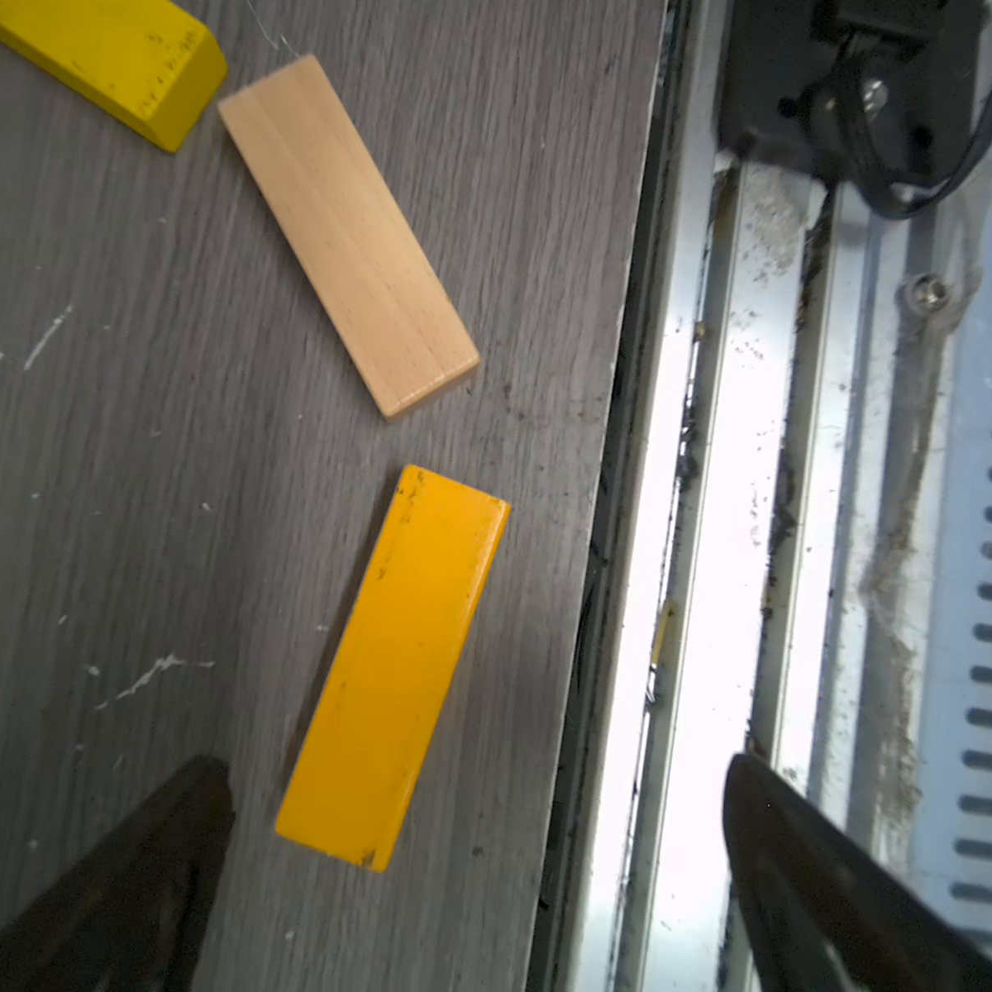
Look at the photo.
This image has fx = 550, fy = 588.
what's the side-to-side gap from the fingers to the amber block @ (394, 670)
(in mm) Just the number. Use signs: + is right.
-17

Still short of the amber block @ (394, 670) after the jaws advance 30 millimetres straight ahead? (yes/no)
Yes.

